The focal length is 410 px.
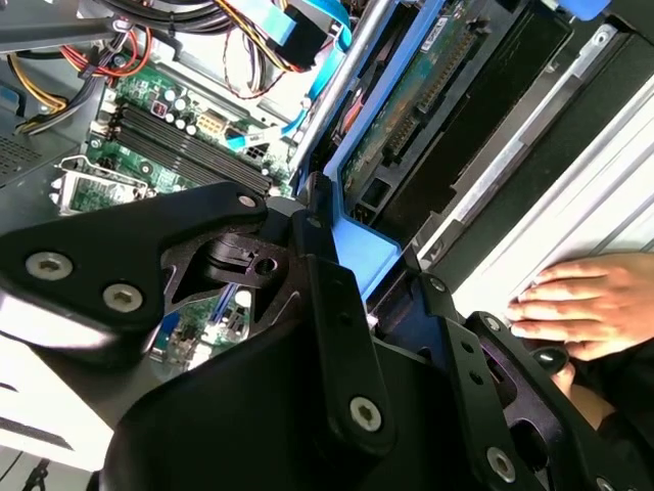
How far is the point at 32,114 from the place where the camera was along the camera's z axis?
0.333m

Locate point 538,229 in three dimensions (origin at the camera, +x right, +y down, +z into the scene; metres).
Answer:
(0.202, -0.013, 0.383)

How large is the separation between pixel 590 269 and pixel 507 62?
339mm

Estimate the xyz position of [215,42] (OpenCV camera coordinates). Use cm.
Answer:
(-8.4, -15.3, 30.5)

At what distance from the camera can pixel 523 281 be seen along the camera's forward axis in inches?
16.24

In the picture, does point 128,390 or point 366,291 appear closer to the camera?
point 128,390

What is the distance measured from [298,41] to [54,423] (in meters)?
0.114

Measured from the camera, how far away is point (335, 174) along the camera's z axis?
0.158 m

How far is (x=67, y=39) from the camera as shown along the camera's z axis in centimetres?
23.1

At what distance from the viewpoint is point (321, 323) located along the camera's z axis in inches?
3.09

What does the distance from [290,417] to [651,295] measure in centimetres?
42.3

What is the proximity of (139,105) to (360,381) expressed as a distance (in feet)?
1.058

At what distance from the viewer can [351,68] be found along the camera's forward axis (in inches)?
7.13

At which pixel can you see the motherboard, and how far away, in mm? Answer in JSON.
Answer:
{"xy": [175, 123], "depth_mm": 322}

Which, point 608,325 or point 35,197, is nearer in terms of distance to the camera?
point 35,197

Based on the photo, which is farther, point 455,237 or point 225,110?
point 225,110

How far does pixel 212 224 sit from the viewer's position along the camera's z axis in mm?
95

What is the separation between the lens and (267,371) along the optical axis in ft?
0.236
